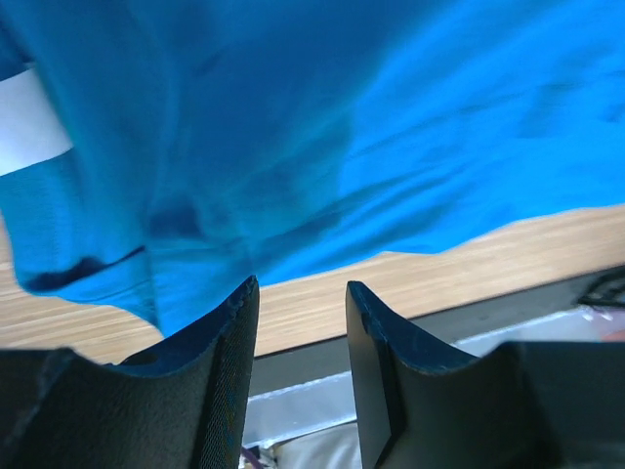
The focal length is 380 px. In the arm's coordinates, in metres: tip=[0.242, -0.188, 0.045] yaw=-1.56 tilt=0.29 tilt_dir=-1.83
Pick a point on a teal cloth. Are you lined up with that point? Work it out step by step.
Teal cloth: pixel (342, 127)
Going straight down, the gripper lands at: (291, 241)
Gap right in the image ≈ 0.019 m
Gap up in the image ≈ 0.055 m
Image right, in the arm's axes = (cos(yaw), sin(yaw)) = (cos(-1.56), sin(-1.56)) = (0.011, -1.000)
Image up, in the arm's axes = (-sin(yaw), cos(yaw)) = (1.000, 0.011)
Move = gap right * image right + gap up * image up = 0.019 * (0.011, -1.000) + 0.055 * (1.000, 0.011) = (0.055, -0.018) m
Goal = tip + move = (0.242, -0.188) + (0.055, -0.018) = (0.297, -0.206) m
Distance to move = sqrt(0.055^2 + (-0.018)^2) = 0.058 m
Lined up (within 0.02 m)? 0.058 >= 0.02, so no
